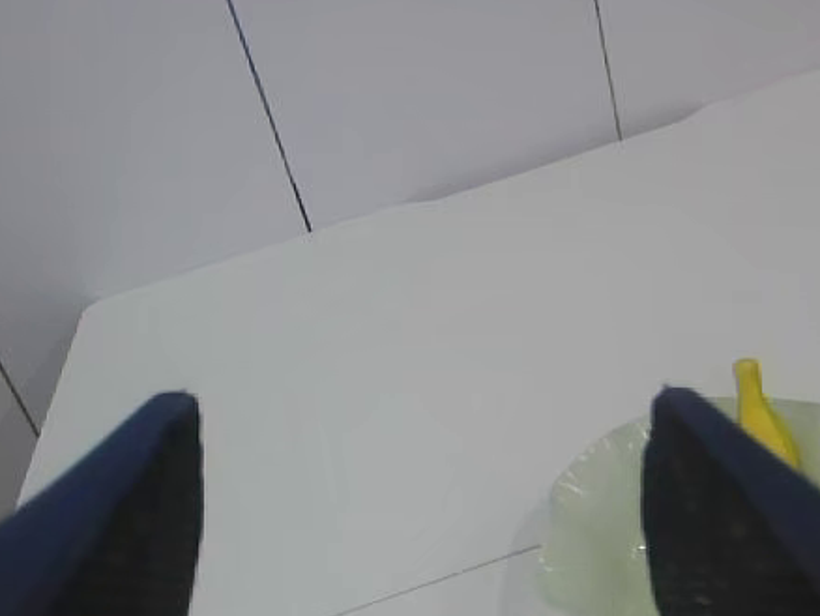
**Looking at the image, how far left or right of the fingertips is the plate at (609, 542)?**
That's 11.2 centimeters right.

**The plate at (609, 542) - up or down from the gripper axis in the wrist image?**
Down, in the image.

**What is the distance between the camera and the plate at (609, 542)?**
52.2 centimeters, roughly.

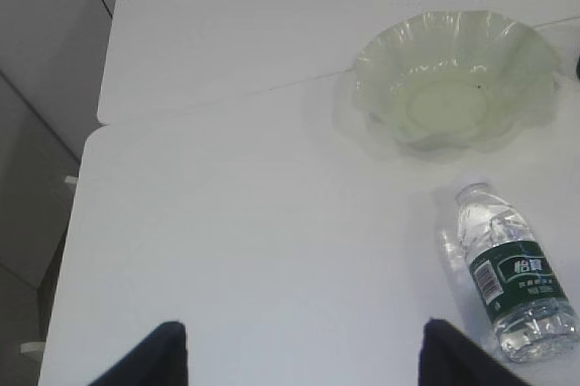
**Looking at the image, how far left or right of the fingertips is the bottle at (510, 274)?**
That's 16.8 centimeters right.

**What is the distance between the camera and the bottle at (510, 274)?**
39.4 centimeters, roughly.

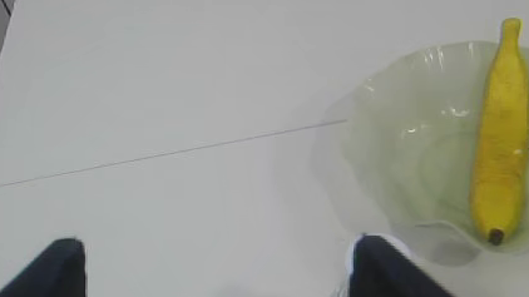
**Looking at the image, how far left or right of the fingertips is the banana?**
That's 22.9 centimeters right.

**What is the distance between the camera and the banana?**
49.4 centimeters, roughly.

